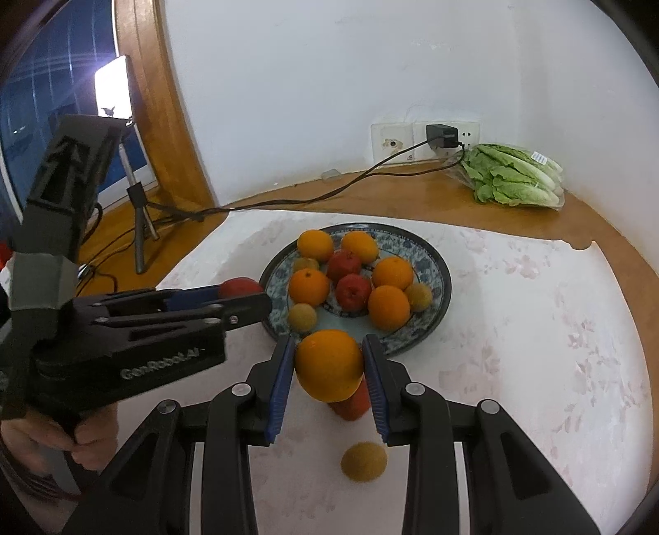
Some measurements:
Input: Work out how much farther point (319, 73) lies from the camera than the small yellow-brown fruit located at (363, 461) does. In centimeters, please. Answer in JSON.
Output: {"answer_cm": 23.0}
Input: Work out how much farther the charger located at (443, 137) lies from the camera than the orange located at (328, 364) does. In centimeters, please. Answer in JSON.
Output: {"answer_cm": 27.8}
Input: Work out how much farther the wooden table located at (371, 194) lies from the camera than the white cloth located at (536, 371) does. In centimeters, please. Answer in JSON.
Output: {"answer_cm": 25.3}
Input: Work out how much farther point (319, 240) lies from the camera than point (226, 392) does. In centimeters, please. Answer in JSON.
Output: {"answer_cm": 17.6}
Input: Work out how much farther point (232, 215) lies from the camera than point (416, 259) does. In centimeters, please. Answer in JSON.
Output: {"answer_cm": 16.6}
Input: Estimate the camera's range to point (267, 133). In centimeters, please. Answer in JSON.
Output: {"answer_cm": 40.0}
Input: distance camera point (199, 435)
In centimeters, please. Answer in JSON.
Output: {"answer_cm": 6.2}
